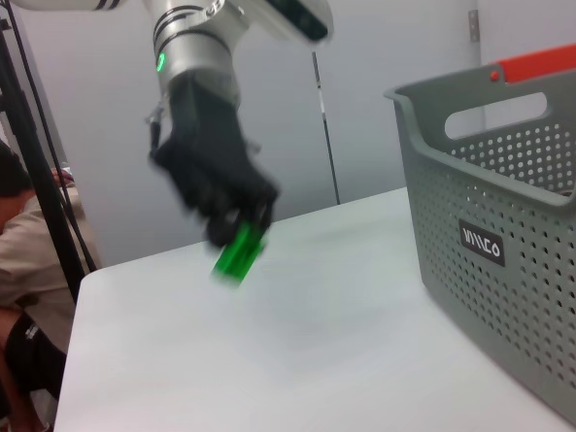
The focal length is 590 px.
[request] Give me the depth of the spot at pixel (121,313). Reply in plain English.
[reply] The depth of the spot at pixel (121,313) is 66.7 centimeters.
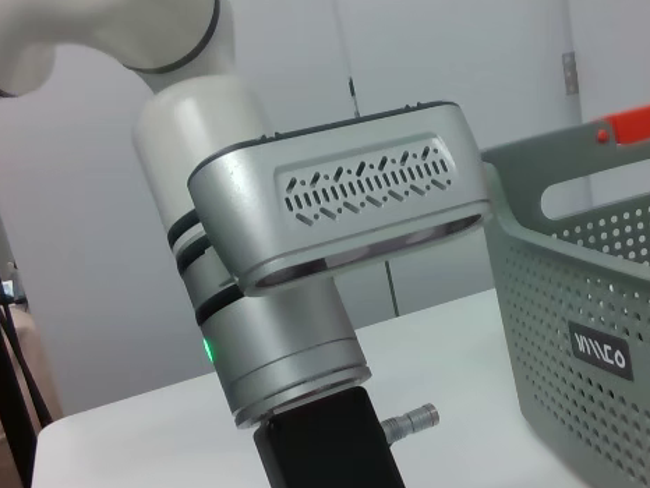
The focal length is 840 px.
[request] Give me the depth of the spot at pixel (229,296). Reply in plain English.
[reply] The depth of the spot at pixel (229,296) is 35.8 centimeters.
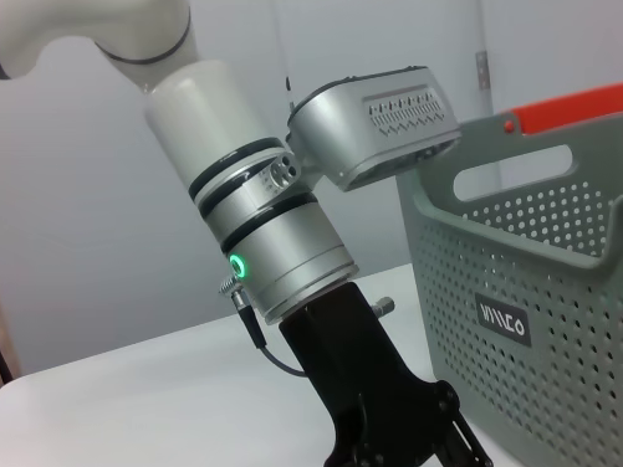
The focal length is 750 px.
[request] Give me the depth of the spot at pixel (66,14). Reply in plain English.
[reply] The depth of the spot at pixel (66,14) is 42.1 centimeters.
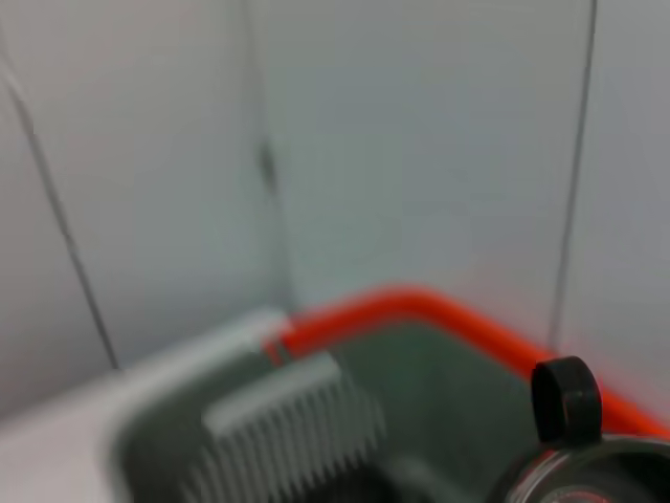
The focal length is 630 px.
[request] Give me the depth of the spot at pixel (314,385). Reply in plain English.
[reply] The depth of the spot at pixel (314,385) is 49.1 centimeters.
